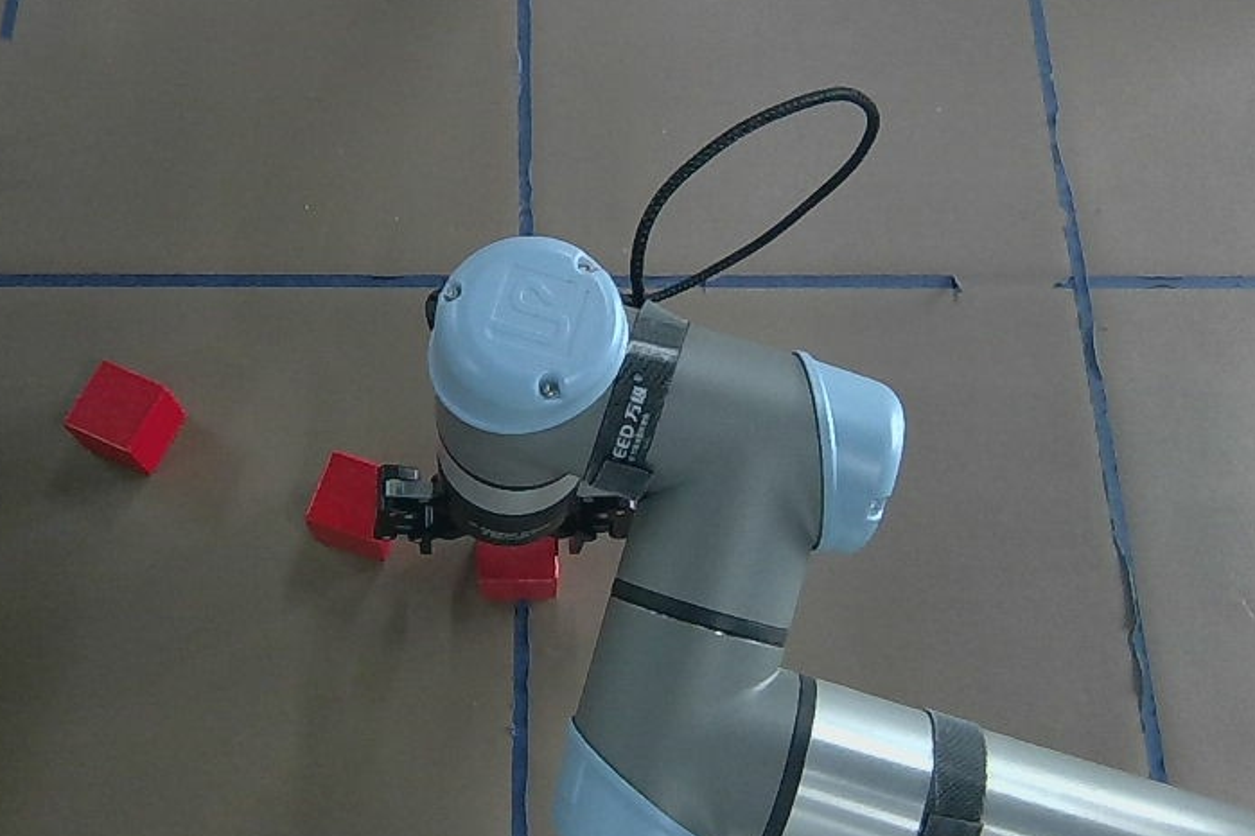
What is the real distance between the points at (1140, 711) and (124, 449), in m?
0.67
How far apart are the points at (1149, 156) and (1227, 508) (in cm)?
27.4
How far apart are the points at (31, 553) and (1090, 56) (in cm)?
85.7
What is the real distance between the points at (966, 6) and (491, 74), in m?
0.38
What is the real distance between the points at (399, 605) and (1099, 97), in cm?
65.1
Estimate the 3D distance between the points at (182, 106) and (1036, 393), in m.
0.66
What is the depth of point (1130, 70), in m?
0.97
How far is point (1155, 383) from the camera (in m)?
0.87
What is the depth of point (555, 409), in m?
0.48
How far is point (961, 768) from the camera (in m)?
0.48
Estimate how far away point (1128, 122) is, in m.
0.95
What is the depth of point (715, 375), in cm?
49.7
